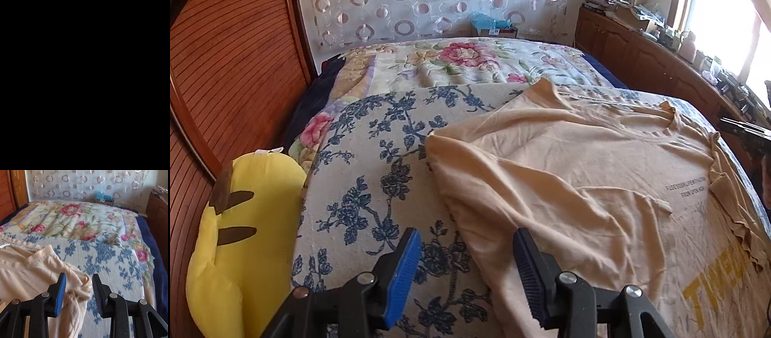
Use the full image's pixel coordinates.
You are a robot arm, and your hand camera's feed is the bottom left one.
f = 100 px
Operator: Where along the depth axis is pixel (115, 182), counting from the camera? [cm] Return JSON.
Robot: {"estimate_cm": 140.5}
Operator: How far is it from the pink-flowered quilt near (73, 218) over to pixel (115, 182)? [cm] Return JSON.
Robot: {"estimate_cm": 125.4}
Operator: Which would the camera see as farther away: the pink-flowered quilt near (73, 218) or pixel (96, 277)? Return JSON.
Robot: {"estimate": "pink-flowered quilt near (73, 218)"}
